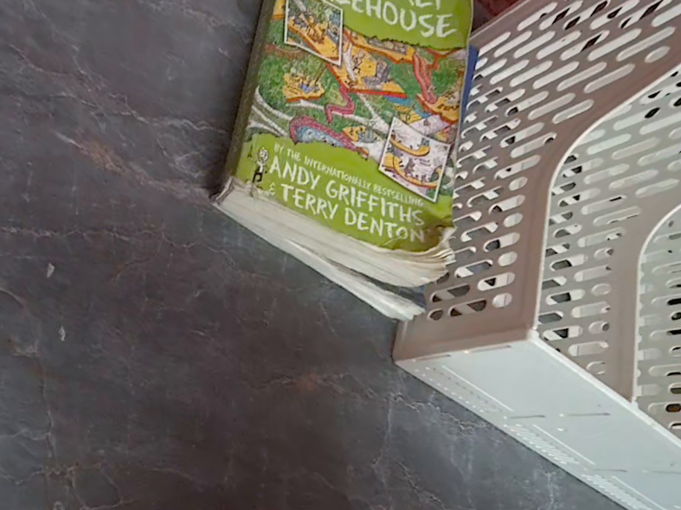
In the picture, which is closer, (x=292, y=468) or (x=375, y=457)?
(x=292, y=468)

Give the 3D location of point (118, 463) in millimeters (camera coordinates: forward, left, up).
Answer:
(252, 102, -91)

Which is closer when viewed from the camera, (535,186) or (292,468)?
(292,468)

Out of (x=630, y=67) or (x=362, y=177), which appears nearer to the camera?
(x=362, y=177)

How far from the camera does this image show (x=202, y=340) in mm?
297

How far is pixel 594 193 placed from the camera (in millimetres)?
459

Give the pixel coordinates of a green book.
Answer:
[352,116]

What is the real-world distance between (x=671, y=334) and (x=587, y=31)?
0.196 meters

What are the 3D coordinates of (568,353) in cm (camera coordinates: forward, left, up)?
(40.6, -12.9, -5.7)

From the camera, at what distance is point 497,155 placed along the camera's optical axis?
0.410 meters

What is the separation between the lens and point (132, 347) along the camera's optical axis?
270 mm

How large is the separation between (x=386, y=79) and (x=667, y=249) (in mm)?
254

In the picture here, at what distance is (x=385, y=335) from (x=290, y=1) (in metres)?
0.197

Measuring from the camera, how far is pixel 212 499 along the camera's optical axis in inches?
11.00

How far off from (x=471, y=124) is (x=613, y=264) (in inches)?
4.78

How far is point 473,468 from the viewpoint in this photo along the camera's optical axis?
0.406 m

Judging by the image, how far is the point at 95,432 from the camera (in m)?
0.248

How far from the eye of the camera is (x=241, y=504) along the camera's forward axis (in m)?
0.290
